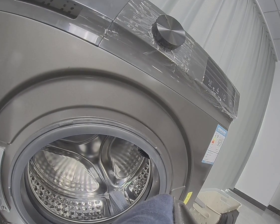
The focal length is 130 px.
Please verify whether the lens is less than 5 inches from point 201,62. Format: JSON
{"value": false}
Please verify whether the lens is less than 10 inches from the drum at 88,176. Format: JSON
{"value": false}
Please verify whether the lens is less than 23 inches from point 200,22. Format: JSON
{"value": false}
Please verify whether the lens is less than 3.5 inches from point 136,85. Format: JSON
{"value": false}
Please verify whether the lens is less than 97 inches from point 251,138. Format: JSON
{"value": true}
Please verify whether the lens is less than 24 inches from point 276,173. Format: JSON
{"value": false}
